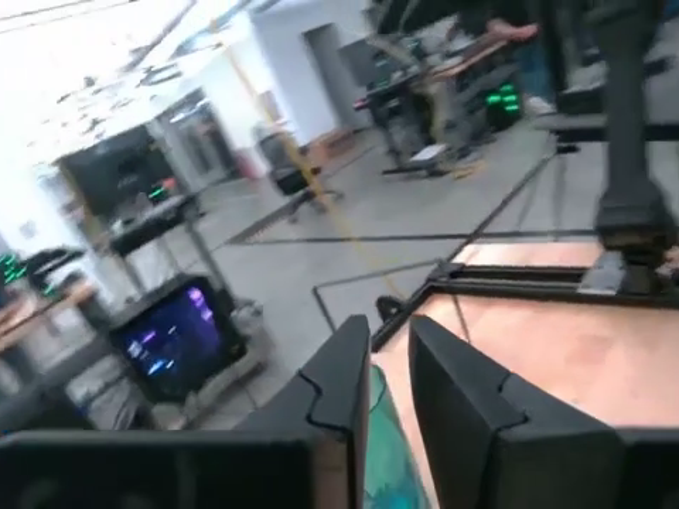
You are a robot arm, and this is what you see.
Is the cup at pixel <382, 430> still farther away than 45 centimetres along the line the tool tip is pointing? Answer in JSON.
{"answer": false}
For the gripper to line up with the cup at pixel <382, 430>, what vertical move in the gripper's frame is needed (cm)? Answer in JSON. Use signs: + is down.
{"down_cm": 21}
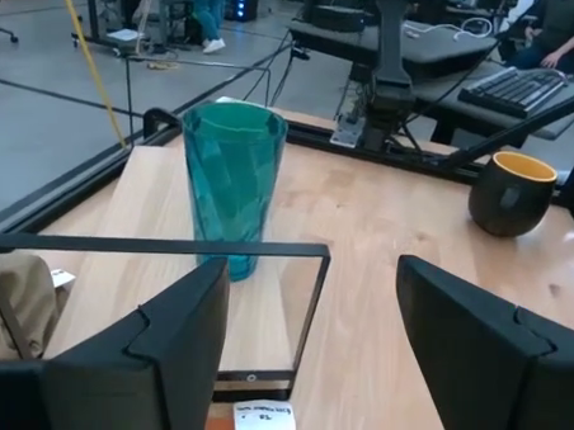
Is the tumbler at pixel <234, 182> still farther away than 10 centimetres along the line the tool tip is pointing? Answer in JSON.
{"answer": true}
